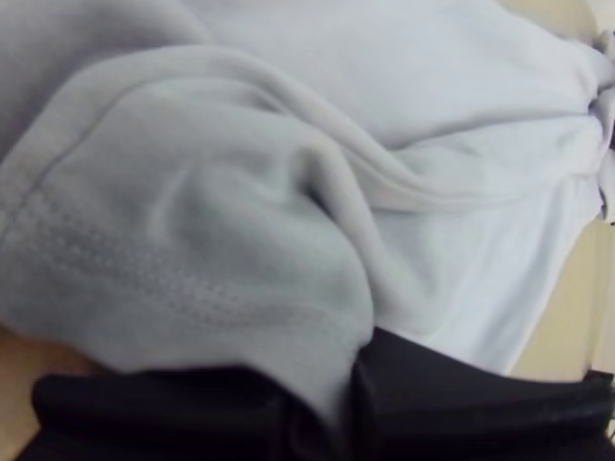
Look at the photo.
From where the picture was taken, the t-shirt at (174, 211) is about 6.7 centimeters away.
From the lens, the surface at (580, 64) is about 27.1 centimeters away.
The distance between the camera and the surface at (516, 248) comes out to 21.2 centimeters.
The direct distance between the t-shirt at (174, 211) and the surface at (146, 102) works out to 2.1 centimeters.
